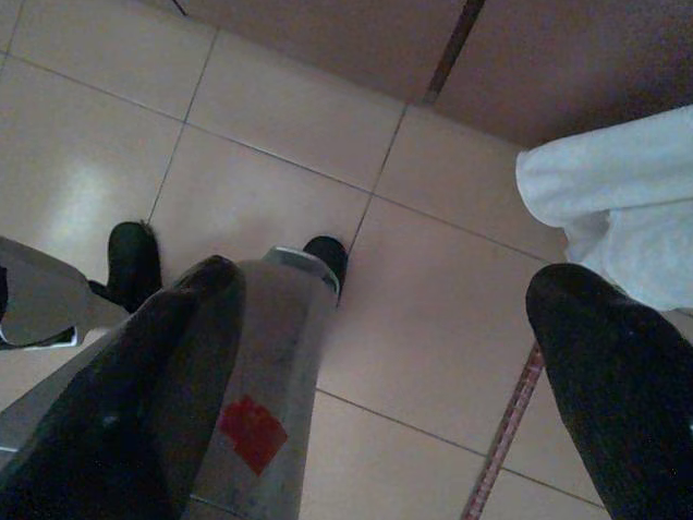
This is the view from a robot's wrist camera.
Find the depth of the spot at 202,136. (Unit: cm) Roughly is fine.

61 centimeters

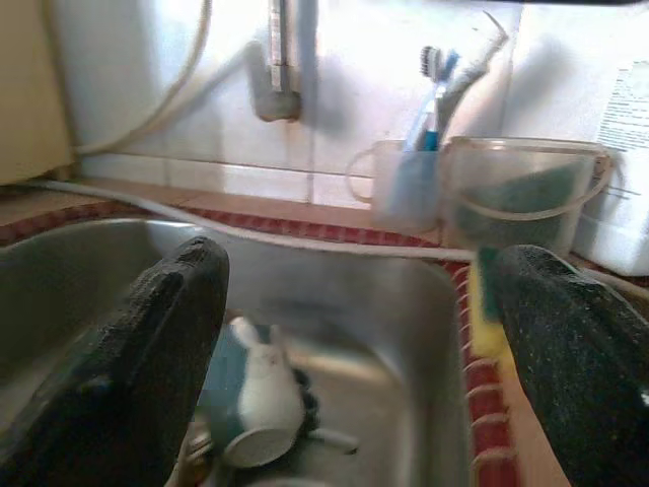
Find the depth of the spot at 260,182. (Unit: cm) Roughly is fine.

48 centimeters

